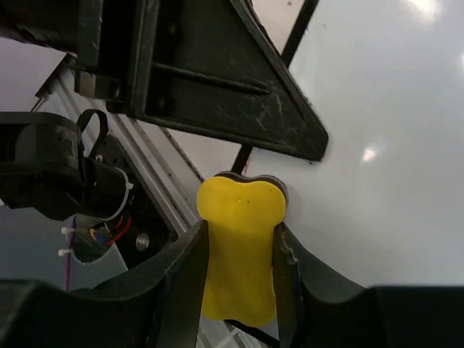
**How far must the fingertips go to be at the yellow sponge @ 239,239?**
about 10 millimetres

